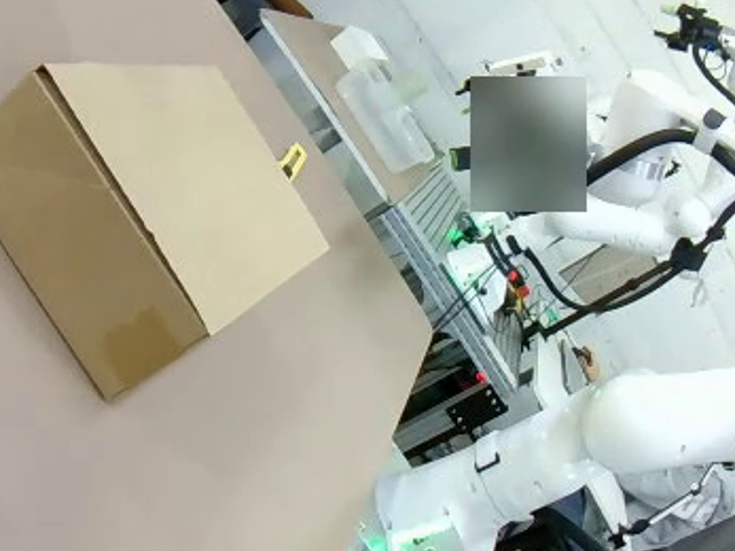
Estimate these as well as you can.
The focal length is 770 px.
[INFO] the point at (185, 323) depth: 40.9 cm
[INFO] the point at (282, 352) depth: 65.9 cm
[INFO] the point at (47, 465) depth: 36.9 cm
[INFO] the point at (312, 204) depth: 91.2 cm
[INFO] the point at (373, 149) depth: 202.4 cm
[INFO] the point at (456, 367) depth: 236.4 cm
